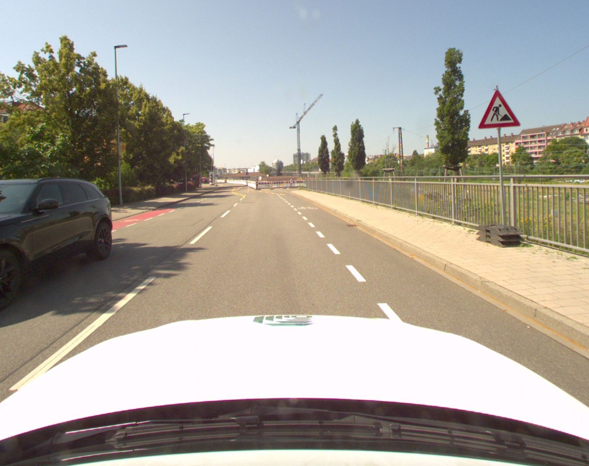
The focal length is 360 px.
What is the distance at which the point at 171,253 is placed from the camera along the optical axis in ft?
25.3

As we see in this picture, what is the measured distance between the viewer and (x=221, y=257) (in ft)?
23.7

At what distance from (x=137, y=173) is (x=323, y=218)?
23710 millimetres

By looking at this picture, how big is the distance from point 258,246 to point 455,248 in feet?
13.2

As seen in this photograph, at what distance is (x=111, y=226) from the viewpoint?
24.4ft

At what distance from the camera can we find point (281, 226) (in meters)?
11.8

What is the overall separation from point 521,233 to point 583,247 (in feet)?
3.17

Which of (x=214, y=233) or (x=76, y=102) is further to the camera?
(x=76, y=102)

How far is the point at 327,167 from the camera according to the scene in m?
40.8

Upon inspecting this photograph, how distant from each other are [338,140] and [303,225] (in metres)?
23.8

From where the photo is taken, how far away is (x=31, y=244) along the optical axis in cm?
508

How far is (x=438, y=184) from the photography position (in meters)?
10.9

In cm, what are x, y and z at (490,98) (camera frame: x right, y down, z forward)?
(374, -253, 680)

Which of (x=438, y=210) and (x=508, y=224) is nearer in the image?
(x=508, y=224)

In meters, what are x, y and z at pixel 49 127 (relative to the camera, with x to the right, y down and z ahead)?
(-16.11, -6.76, 22.36)

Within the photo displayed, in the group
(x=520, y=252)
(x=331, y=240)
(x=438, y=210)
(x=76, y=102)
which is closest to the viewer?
(x=520, y=252)

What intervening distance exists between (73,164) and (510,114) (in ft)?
76.7

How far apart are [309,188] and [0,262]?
3521cm

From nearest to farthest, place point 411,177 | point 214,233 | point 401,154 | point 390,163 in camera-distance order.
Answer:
point 214,233 → point 411,177 → point 390,163 → point 401,154

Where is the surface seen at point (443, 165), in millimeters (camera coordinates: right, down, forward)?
(5526, -2497, 13570)

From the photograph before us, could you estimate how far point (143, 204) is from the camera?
23.1 meters

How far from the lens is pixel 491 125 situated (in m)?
6.88

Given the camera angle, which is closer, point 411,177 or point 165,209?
point 411,177
